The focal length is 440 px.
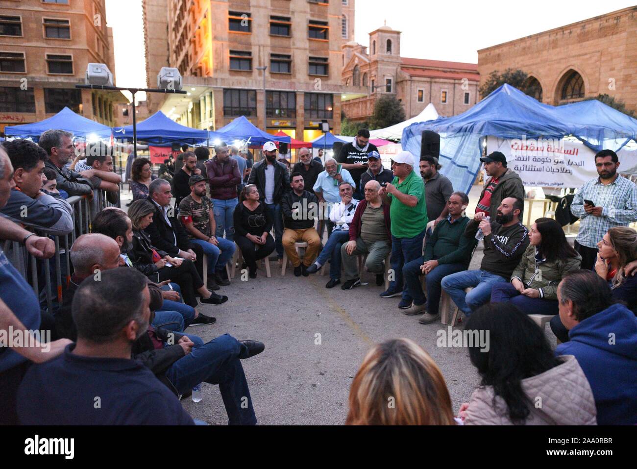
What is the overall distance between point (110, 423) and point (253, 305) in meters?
4.07

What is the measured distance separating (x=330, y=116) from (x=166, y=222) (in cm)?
3887

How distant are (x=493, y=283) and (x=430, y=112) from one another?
1738 centimetres

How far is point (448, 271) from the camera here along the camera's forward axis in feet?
16.6

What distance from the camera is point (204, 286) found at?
542 cm

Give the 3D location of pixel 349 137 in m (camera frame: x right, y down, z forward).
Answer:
(1.63, -5.06, 22.95)

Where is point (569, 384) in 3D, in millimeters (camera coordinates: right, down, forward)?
(1059, 634, 1849)

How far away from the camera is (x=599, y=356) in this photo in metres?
2.18

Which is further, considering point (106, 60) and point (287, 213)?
point (106, 60)

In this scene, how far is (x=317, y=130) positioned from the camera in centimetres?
4244

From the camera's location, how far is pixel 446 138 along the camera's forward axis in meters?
9.52

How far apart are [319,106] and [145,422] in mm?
42566

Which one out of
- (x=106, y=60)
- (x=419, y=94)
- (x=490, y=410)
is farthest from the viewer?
(x=419, y=94)

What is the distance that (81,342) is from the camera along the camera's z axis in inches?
66.9

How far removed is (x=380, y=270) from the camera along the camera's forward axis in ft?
20.6

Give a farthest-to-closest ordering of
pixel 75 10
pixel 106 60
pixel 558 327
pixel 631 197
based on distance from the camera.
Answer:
pixel 106 60
pixel 75 10
pixel 631 197
pixel 558 327

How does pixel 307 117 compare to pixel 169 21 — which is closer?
pixel 307 117

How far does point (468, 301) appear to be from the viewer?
14.6 ft

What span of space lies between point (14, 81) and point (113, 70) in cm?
2926

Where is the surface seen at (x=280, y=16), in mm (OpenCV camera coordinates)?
(-3586, -20328, 40781)

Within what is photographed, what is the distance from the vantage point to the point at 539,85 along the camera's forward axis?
4803 cm

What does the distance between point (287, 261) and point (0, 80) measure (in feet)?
132

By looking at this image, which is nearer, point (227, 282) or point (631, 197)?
point (631, 197)
